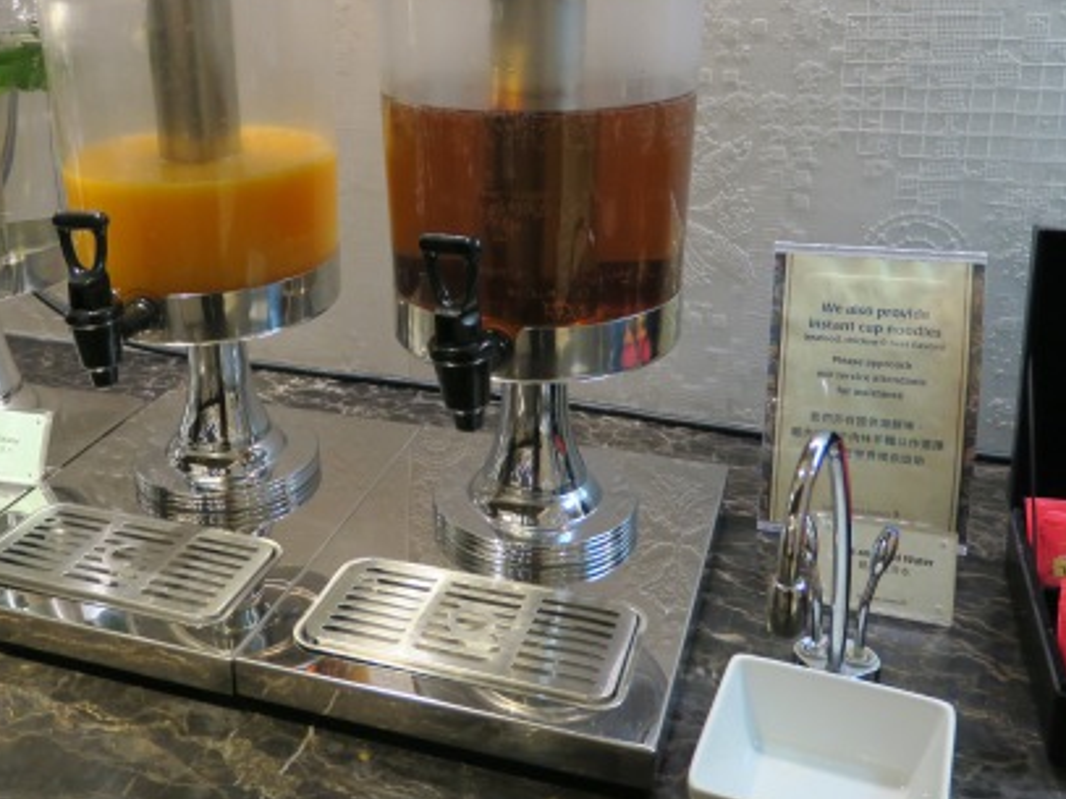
Question: What's the span of the stainless steel grate tray @ (472, 630) along its longest direction?
Answer: 7.9 inches

Question: Estimate how far the stainless steel grate tray @ (472, 630) lies from the beverage dispenser @ (540, 145) in the physical scene.
Answer: 11.9 inches

